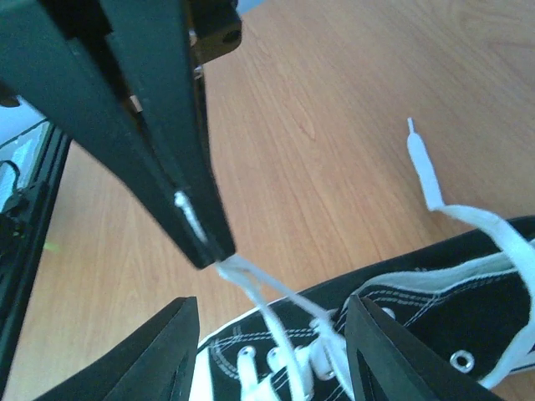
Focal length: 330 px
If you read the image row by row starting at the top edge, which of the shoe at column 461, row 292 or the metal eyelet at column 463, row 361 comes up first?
The shoe.

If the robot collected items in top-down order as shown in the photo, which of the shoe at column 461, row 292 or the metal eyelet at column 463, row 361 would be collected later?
The metal eyelet.

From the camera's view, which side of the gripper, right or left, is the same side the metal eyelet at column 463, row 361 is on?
Right.

